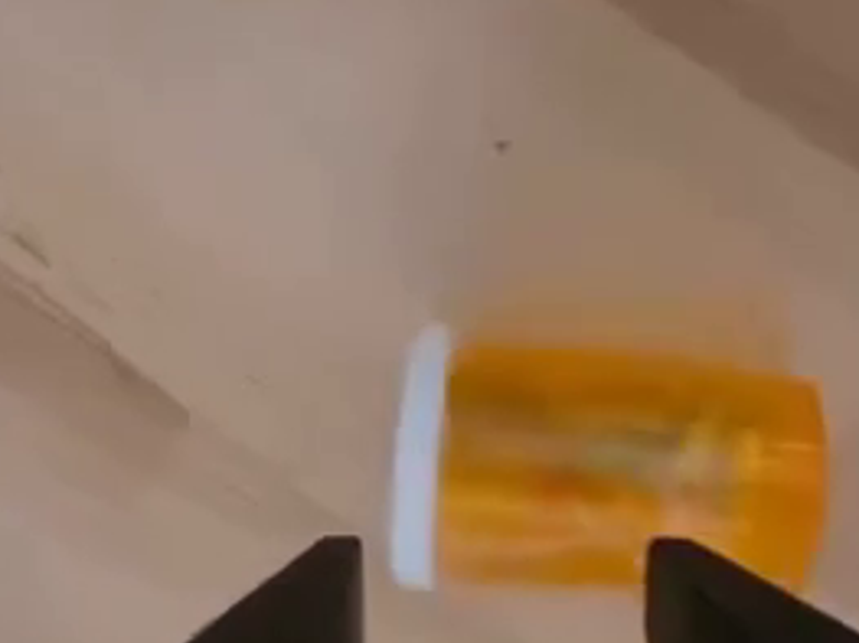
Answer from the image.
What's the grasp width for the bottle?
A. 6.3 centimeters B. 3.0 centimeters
A
